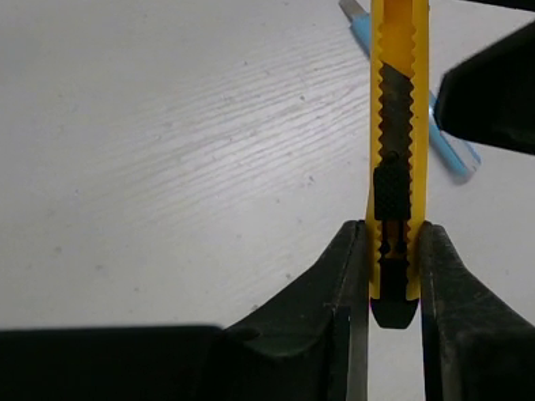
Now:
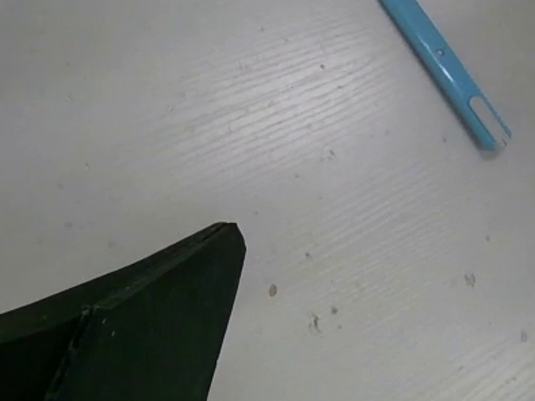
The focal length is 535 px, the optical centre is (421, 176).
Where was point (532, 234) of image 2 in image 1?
[502, 254]
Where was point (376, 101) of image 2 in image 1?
[353, 130]
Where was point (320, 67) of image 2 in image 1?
[300, 98]
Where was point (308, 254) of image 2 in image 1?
[288, 275]
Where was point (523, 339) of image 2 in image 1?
hidden
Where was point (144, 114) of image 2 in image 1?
[132, 143]
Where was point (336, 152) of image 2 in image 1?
[316, 178]
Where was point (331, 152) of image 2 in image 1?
[310, 179]
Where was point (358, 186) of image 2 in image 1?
[336, 210]
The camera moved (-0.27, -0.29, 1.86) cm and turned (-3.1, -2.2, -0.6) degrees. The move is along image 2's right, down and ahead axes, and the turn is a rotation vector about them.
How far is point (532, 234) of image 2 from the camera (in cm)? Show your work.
Match in image 1: (502, 254)
Lens distortion: small
Without the rotation = (502, 254) rotated by (3.1, 2.2, 0.6) degrees = (522, 226)
Parallax in x = 522 - 532 = -10 px
Pixels from centre = 522 - 421 = 101 px
Depth = (focal length * move right - pixels from centre * move ahead) / parallax = (535 * (-0.27) - 101 * 1.86) / (-10) = (-144.45 - 187.86) / (-10) = -332.31 / (-10) = 33.2 cm
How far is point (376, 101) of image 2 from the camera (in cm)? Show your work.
Match in image 1: (353, 130)
Lens distortion: small
Without the rotation = (353, 130) rotated by (3.1, 2.2, 0.6) degrees = (374, 100)
Parallax in x = 374 - 376 = -2 px, too small to triangulate
Depth by eye ≈ 30.8 cm
